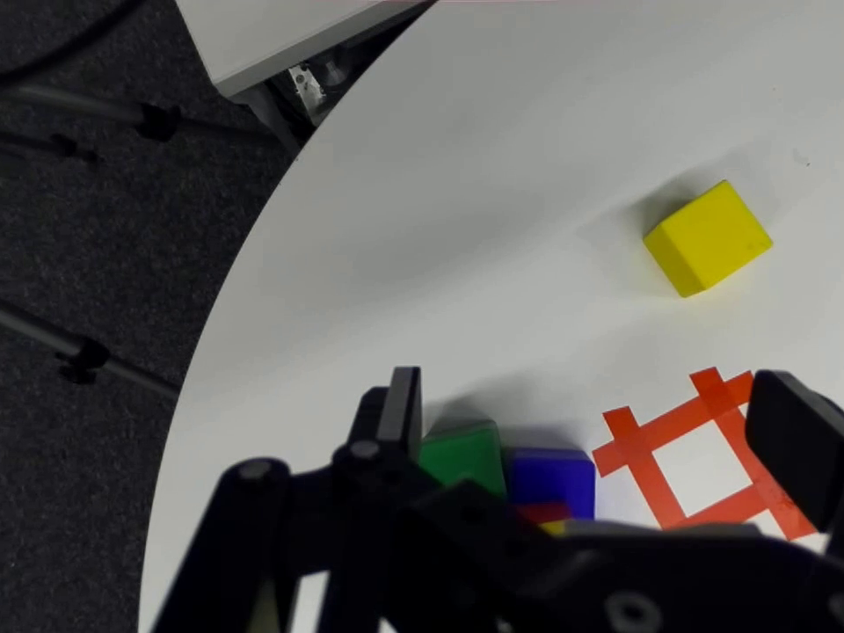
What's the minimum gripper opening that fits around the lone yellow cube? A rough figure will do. I'd say 65 mm.
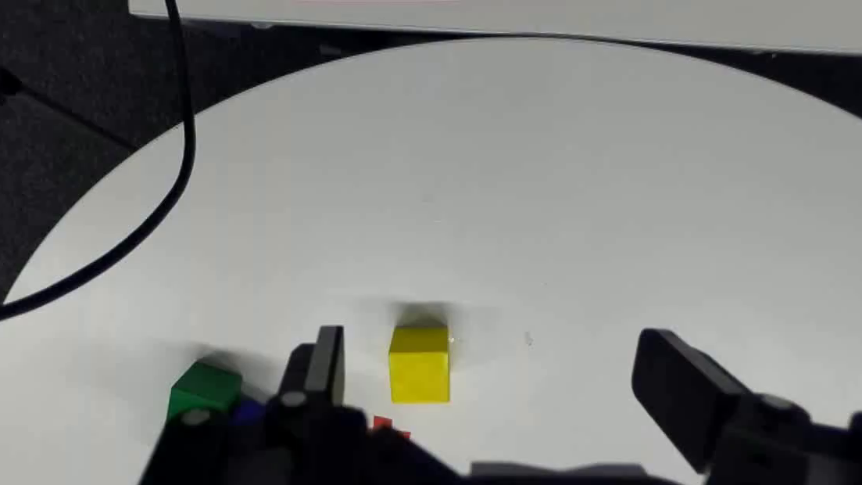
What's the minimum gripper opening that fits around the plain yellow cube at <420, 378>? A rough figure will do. I'd say 49 mm.
